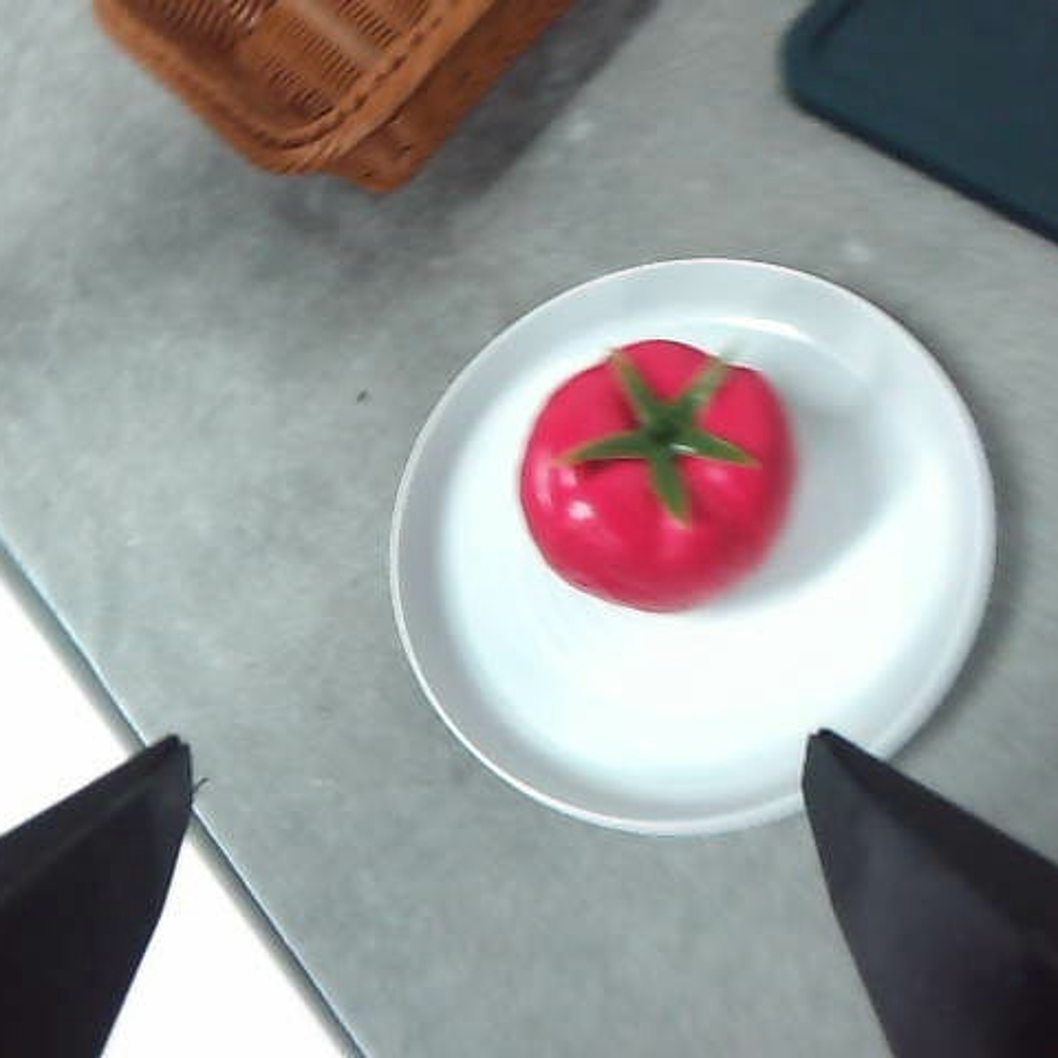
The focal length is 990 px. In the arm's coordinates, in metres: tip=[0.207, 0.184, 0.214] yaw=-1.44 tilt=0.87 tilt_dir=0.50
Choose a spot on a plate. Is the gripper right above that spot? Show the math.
Plate: at (702, 730)
Where the gripper would land: (760, 884)
Error right in the image ≈ -0.011 m
Error up in the image ≈ 0.044 m
Image right, in the arm's axes = (cos(yaw), sin(yaw)) = (cos(-1.44), sin(-1.44)) = (0.130, -0.991)
Image up, in the arm's axes = (-sin(yaw), cos(yaw)) = (0.991, 0.130)
Move = error right × image right + error up × image up = -0.011 × (0.130, -0.991) + 0.044 × (0.991, 0.130) = (0.042, 0.017) m
Goal = tip + move = (0.207, 0.184) + (0.042, 0.017) = (0.249, 0.201) m
Distance to move = √(0.042² + 0.017²) = 0.045 m
Lined up (within 0.02 m)? 0.045 ≥ 0.02, so no
